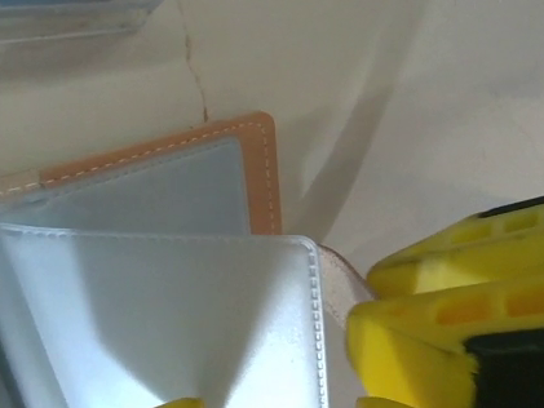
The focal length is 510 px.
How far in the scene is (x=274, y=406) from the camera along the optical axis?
3.61 inches

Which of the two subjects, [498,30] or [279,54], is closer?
[279,54]

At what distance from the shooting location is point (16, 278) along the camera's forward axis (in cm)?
9.7

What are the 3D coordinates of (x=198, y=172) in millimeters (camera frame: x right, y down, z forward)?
(-18, -8, 123)

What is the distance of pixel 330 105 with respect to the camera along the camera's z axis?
0.496 ft

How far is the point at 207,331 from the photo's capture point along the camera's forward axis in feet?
0.301

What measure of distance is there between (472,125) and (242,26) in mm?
128

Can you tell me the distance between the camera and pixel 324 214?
6.39 inches

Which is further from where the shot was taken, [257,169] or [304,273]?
[257,169]

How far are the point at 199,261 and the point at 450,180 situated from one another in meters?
0.153

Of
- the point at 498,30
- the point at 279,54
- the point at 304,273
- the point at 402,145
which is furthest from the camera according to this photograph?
the point at 498,30

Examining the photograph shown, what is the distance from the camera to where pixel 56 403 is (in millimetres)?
108

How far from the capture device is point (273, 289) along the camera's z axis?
0.280 feet

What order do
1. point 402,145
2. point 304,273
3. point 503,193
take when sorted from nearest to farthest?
point 304,273, point 402,145, point 503,193

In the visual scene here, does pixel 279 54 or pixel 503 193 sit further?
pixel 503 193

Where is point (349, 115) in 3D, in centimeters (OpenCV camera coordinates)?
(2.4, -2.7, 15.8)

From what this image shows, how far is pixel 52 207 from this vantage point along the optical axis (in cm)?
10.0

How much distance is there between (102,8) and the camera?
0.322 feet

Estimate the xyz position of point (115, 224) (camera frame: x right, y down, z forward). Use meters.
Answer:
(-0.034, 0.004, 0.110)

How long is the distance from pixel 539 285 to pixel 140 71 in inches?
3.53

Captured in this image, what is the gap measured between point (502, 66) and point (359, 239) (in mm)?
106

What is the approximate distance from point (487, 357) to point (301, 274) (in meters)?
0.032

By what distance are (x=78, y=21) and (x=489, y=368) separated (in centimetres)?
9.5
